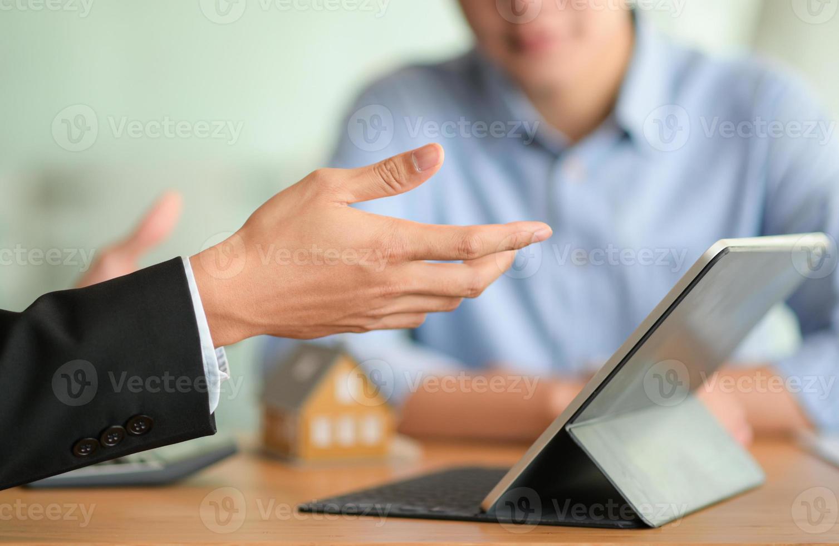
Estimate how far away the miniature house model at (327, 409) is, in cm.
123.6
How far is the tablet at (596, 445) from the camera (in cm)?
97.8
